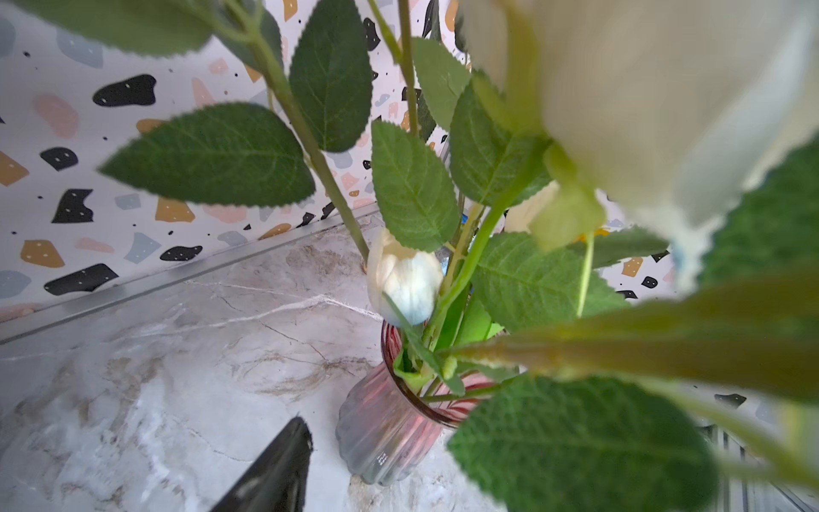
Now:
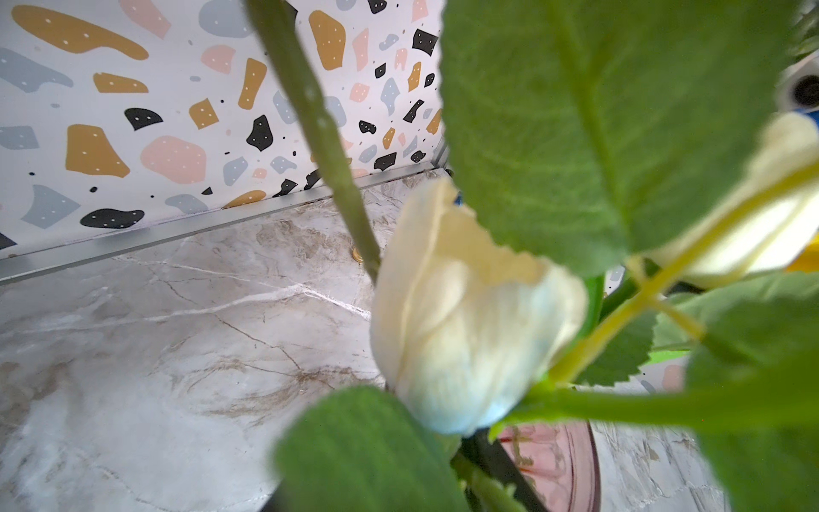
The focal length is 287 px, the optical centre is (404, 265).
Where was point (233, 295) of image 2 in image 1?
[271, 305]
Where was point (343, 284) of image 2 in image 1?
[356, 293]
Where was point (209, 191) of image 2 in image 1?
[248, 227]
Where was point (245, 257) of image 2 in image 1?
[278, 276]
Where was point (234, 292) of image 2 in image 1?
[272, 303]
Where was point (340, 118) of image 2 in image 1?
[348, 161]
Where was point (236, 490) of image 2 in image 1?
hidden
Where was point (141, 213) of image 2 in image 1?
[200, 247]
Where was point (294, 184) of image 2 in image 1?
[313, 216]
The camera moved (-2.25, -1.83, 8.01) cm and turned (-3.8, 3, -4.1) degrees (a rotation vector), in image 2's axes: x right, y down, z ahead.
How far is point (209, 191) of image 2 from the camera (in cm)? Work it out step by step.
Same point in image 1: (248, 227)
Lens distortion: small
With the camera's turn undone = (248, 227) rotated by (3.8, -3, 4.1) degrees = (230, 194)
Parallax in x = 230 - 209 = 21 px
Pixels from centre = 230 - 404 = -174 px
Depth = (focal length * move right - pixels from centre * move ahead) / parallax = (287 * (-2.25) - (-174) * 8.01) / 21 = (-645.75 - (-1393.74)) / 21 = 747.99 / 21 = 35.6 cm
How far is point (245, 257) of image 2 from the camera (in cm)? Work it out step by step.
Same point in image 1: (278, 276)
Lens distortion: small
With the camera's turn undone = (278, 276) rotated by (3.8, -3, 4.1) degrees = (260, 247)
Parallax in x = 260 - 245 = 15 px
Pixels from centre = 260 - 404 = -144 px
Depth = (focal length * move right - pixels from centre * move ahead) / parallax = (287 * (-2.25) - (-144) * 8.01) / 15 = (-645.75 - (-1153.44)) / 15 = 507.69 / 15 = 33.8 cm
